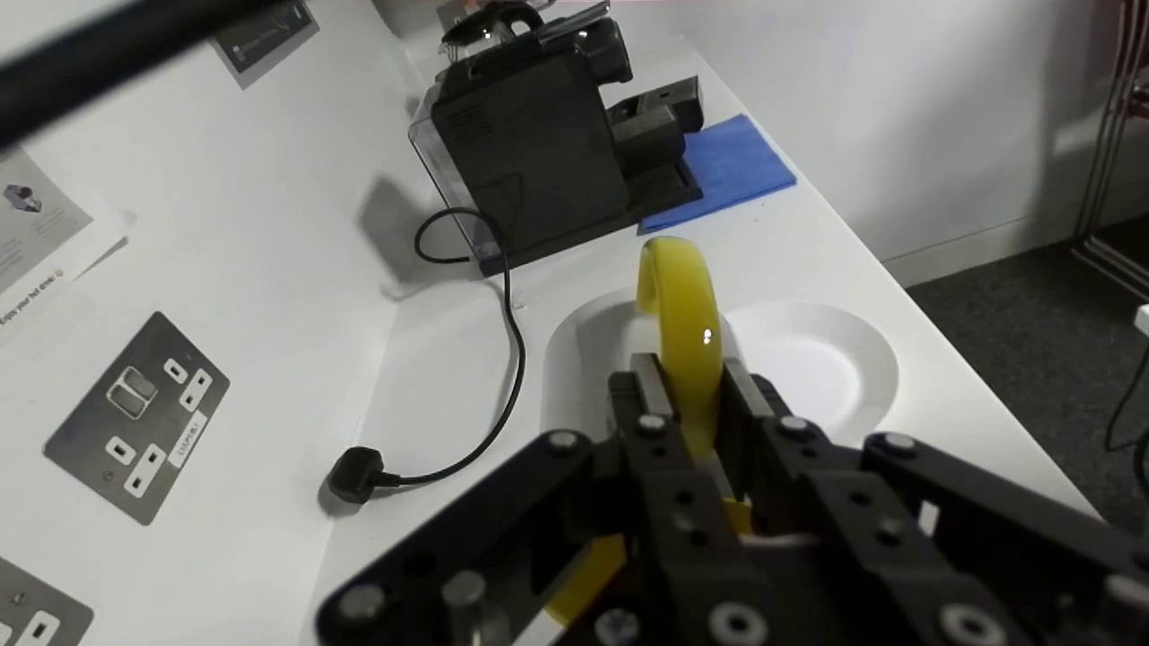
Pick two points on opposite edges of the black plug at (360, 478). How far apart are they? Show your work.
True size ≈ 4.7 cm
Opposite edges: (342, 455), (372, 493)
Size in pixels = √((372 - 342)² + (493 - 455)²) = 48 px
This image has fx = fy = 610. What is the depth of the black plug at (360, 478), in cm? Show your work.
Depth = focal length · true size / size in pixels = 610 · 4.7 / 48 = 59.7 cm
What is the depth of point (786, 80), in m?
1.378
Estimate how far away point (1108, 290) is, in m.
1.530
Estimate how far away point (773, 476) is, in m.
0.119
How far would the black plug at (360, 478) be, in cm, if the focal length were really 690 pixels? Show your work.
Depth = focal length · true size / size in pixels = 690 · 4.7 / 48 = 67.6 cm
